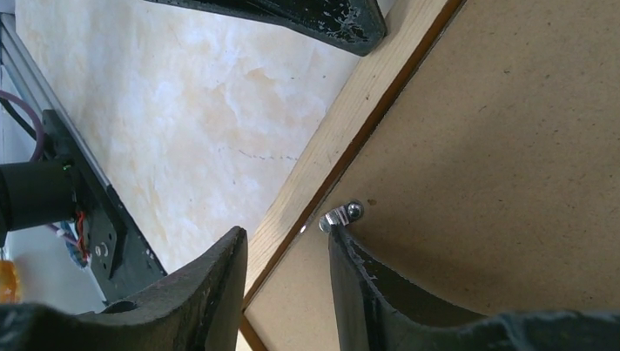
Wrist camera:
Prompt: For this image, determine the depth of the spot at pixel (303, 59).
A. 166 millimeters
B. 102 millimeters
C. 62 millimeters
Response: A

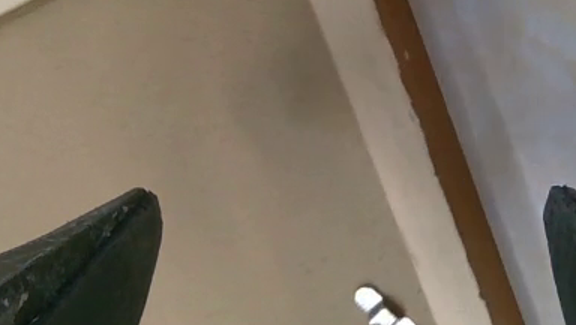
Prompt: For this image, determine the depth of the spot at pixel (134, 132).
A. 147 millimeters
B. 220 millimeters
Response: B

